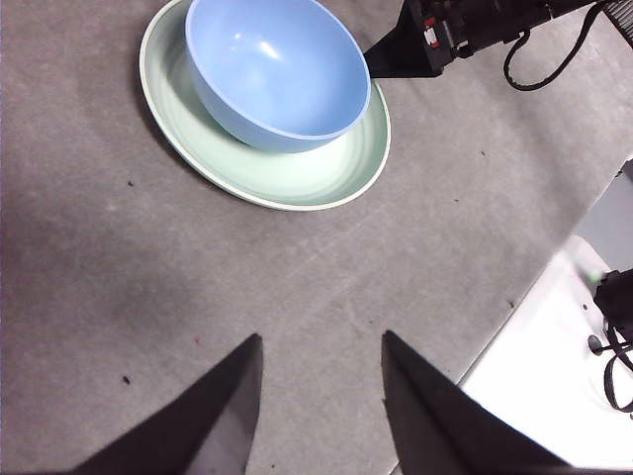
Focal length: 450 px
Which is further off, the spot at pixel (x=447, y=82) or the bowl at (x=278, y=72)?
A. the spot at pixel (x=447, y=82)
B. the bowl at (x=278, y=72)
A
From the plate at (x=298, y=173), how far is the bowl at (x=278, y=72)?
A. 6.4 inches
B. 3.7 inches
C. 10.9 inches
B
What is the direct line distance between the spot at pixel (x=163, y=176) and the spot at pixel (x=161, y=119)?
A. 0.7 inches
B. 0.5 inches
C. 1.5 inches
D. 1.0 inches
C
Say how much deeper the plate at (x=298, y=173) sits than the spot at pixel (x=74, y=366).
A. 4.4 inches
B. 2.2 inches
A
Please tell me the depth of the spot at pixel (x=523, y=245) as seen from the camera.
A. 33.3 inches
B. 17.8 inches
B
